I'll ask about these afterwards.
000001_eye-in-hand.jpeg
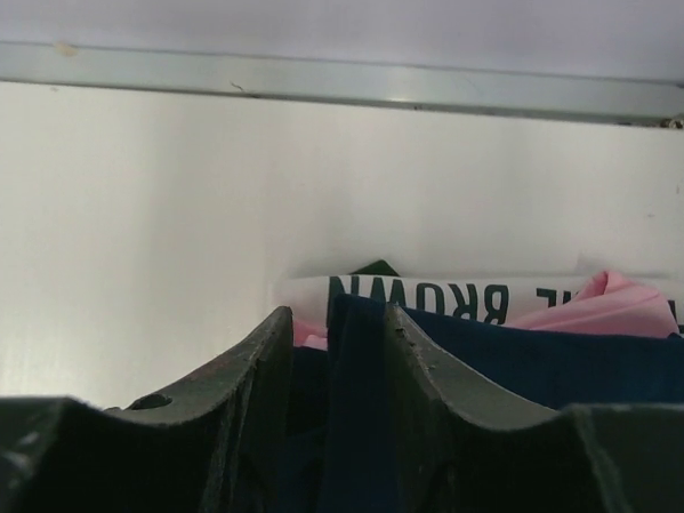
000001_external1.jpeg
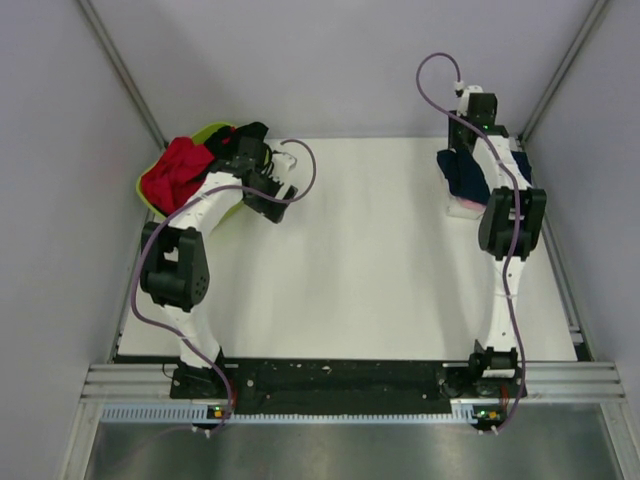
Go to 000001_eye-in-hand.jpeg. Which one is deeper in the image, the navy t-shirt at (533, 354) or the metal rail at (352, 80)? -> The metal rail
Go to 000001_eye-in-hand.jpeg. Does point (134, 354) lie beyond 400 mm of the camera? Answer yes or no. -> No
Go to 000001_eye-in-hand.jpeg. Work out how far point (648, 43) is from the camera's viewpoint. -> 226 mm
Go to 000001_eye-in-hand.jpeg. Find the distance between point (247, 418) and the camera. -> 74 mm
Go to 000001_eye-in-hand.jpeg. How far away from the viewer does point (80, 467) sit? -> 34 mm
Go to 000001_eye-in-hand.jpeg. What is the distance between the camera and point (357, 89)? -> 246 mm
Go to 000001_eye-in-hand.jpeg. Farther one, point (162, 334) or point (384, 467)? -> Point (162, 334)
